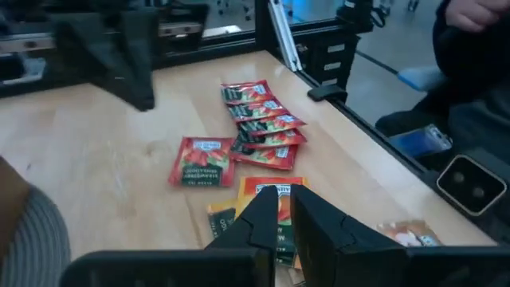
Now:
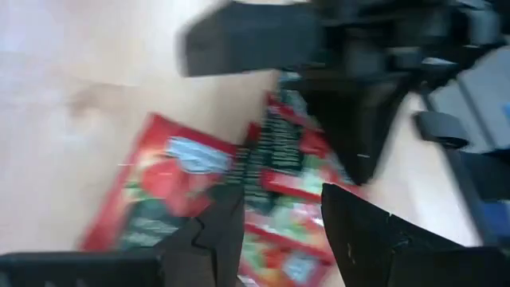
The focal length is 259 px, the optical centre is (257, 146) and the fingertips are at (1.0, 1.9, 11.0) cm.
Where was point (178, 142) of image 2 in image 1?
[197, 143]
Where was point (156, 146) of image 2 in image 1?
[187, 147]
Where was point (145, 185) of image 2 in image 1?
[186, 160]
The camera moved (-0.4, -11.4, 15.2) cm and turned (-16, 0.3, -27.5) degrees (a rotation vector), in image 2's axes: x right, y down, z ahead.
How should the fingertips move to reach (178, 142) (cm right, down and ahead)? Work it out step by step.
Match in image 1: (197, 143)
Lens distortion: small
Corrected for the turn = (197, 143) rotated by (16, -0.3, 27.5) degrees = (219, 41)
Parallax in y = 41 - 142 = -101 px
Pixels from centre = 41 - 146 = -105 px
Depth = (focal length * move down - pixels from centre * move ahead) / parallax = (259 * (-11.4) - (-105) * 15.2) / (-101) = (-2952.6 - (-1596)) / (-101) = -1356.6 / (-101) = 13.4 cm
Right of the camera = (x - centre x) * depth / focal length = (178 - 257) * 13.4 / 259 = -4.1 cm
Down from the camera = (y - centre y) * depth / focal length = (142 - 146) * 13.4 / 259 = -0.2 cm
Offset = (right, down, depth) - fingertips = (-4.1, -0.2, 13.4) - (1.0, 1.9, 11.0) = (-5.1, -2.1, 2.4) cm
If I closed now, would that point be between the fingertips? no
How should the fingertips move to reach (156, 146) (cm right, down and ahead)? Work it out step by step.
Match in image 1: (187, 147)
Lens distortion: small
Corrected for the turn = (187, 147) rotated by (16, -0.3, 27.5) degrees = (207, 40)
Parallax in y = 40 - 146 = -106 px
Pixels from centre = 40 - 146 = -106 px
Depth = (focal length * move down - pixels from centre * move ahead) / parallax = (259 * (-11.4) - (-106) * 15.2) / (-106) = (-2952.6 - (-1611.2)) / (-106) = -1341.4 / (-106) = 12.7 cm
Right of the camera = (x - centre x) * depth / focal length = (156 - 257) * 12.7 / 259 = -5.0 cm
Down from the camera = (y - centre y) * depth / focal length = (146 - 146) * 12.7 / 259 = 0.0 cm
Offset = (right, down, depth) - fingertips = (-5.0, 0.0, 12.7) - (1.0, 1.9, 11.0) = (-6.0, -1.9, 1.7) cm
If I closed now, would that point be between the fingertips? no
